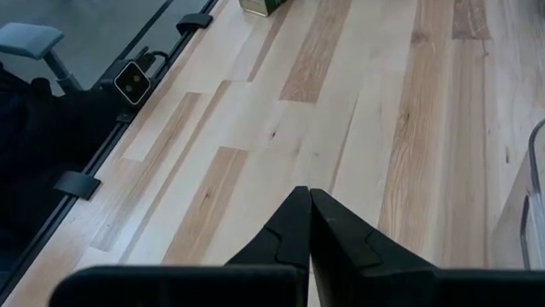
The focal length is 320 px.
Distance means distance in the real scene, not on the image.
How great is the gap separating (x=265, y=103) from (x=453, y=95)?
19.8 cm

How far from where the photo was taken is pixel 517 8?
364 millimetres

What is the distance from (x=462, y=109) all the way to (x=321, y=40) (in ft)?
0.641

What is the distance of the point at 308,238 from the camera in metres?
0.070

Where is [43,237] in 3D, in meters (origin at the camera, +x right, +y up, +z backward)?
(-0.242, -0.089, -0.345)

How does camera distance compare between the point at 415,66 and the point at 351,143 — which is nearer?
the point at 351,143

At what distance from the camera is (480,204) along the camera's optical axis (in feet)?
0.828

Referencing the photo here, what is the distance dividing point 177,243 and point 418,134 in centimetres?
24.8

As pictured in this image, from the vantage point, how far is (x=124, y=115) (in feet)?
1.384

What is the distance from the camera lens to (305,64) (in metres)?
0.399

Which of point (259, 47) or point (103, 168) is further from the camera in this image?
point (259, 47)

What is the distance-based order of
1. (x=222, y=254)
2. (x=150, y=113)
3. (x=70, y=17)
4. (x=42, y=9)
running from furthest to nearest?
(x=42, y=9), (x=70, y=17), (x=150, y=113), (x=222, y=254)

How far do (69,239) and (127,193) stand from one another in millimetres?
70

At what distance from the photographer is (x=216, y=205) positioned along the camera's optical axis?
314mm

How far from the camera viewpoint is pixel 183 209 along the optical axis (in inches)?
12.65

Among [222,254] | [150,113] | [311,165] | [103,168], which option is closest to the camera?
[222,254]

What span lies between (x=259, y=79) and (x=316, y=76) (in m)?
0.071

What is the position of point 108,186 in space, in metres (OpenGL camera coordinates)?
(-0.182, -0.036, -0.364)

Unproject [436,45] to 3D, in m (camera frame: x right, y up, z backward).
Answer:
(0.188, 0.124, -0.362)

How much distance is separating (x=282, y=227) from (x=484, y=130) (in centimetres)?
28.8

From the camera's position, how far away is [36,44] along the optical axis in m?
0.572

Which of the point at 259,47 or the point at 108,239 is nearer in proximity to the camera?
the point at 108,239

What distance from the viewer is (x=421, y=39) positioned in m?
0.374
